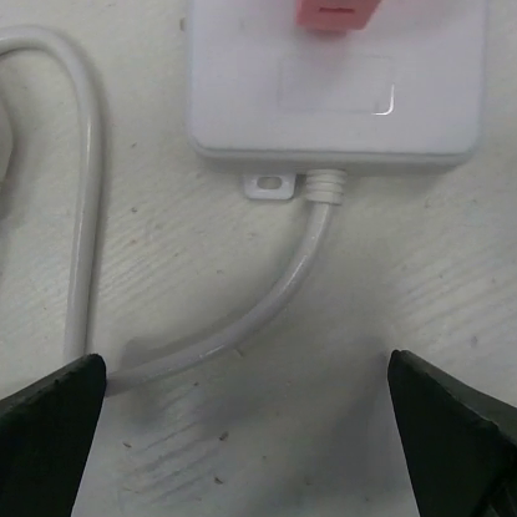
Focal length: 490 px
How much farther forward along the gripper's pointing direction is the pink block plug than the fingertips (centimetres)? approximately 3.0 centimeters
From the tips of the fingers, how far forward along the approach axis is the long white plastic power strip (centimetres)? approximately 3.9 centimeters
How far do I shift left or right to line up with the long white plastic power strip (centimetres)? right by 2.5 centimeters
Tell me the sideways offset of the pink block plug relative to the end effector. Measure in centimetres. right by 2.2 centimeters
